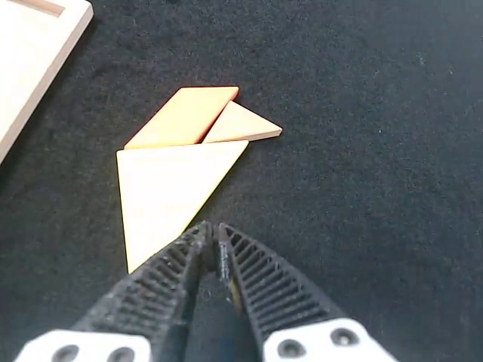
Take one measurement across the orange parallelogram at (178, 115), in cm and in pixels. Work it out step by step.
True size ≈ 2.8 cm
Edge pixels: (166, 103), (202, 138)
Size in the image = √((202 − 166)² + (138 − 103)²) = 50 px
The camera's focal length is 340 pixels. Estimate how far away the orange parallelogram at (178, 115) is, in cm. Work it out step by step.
Depth = focal length × true size / size in the image = 340 × 2.8 / 50 = 19.0 cm
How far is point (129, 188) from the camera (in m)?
0.165
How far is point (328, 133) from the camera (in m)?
0.210
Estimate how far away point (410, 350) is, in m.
0.177
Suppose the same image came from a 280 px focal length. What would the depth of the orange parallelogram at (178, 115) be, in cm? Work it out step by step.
Depth = focal length × true size / size in the image = 280 × 2.8 / 50 = 15.7 cm
